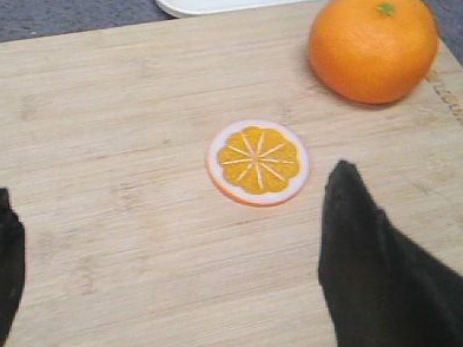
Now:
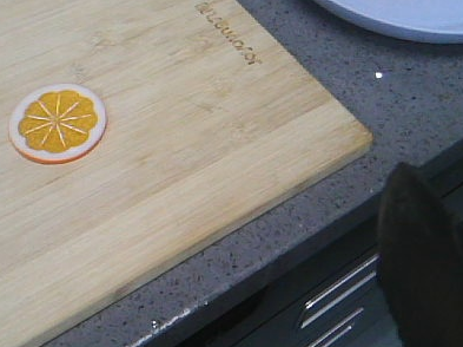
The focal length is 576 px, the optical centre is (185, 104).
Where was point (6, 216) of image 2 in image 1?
[191, 246]
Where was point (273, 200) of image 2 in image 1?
out of view
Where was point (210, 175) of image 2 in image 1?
hidden
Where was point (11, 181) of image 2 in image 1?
[201, 209]
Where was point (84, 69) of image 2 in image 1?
[291, 111]
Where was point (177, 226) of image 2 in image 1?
hidden
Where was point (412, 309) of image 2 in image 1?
on the gripper
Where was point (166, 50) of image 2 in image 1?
[384, 113]
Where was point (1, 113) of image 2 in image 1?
[202, 136]
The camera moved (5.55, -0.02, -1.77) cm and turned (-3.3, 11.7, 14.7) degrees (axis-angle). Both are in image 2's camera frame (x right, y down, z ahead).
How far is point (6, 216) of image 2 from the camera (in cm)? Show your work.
Match in image 1: (191, 246)
Lens distortion: small
Corrected for the turn = (191, 246) rotated by (3.3, -11.7, -14.7) degrees = (106, 222)
Parallax in x = 106 - 6 = 100 px
Pixels from centre = 106 - 185 = -79 px
Depth = (focal length × move right - pixels from centre × move ahead) / parallax = (576 × 5.55 - (-79) × (-1.77)) / 100 = (3196.8 - 139.83) / 100 = 3056.97 / 100 = 30.6 cm
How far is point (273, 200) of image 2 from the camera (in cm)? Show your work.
Match in image 1: out of view, so can't triangulate
Depth by eye ≈ 32.2 cm
